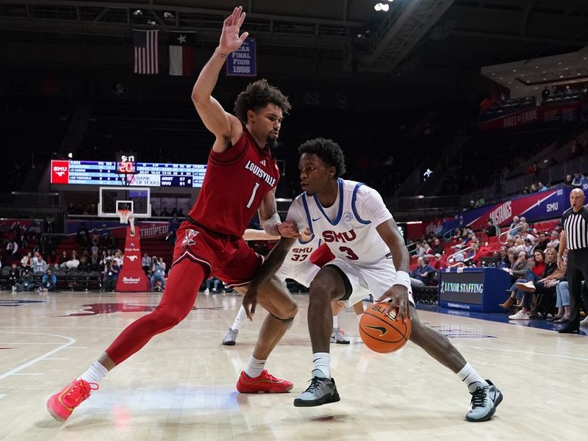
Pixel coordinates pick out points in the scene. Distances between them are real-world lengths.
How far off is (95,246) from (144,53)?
8.44m

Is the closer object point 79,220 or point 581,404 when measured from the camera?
point 581,404

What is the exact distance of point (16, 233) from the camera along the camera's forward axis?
83.4ft

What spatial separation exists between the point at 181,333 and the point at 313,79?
2584 cm

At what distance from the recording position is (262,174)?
367 centimetres

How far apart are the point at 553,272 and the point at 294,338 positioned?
4983 mm

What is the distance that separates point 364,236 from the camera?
3.84 metres

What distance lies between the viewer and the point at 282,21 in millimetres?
23412

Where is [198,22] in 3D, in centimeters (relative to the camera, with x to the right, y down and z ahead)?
(-367, -758, 2316)

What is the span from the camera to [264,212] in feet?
13.3

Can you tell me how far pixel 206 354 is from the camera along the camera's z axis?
19.3 feet

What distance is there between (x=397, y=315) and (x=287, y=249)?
0.92 meters

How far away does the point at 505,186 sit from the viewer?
850 inches

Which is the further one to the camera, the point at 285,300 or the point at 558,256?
the point at 558,256

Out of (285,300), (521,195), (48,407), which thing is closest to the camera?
(48,407)

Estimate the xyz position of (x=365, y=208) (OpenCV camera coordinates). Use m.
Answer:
(0.43, -0.07, 3.63)

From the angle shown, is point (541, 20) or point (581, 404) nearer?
point (581, 404)

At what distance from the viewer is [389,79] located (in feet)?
107

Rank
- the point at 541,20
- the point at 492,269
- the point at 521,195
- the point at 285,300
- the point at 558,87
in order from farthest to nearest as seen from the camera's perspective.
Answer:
the point at 558,87
the point at 541,20
the point at 521,195
the point at 492,269
the point at 285,300

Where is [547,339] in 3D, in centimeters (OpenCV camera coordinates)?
(303, 143, 719)

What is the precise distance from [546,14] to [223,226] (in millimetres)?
23841

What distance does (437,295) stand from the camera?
48.9 ft

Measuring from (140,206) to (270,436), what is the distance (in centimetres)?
2001
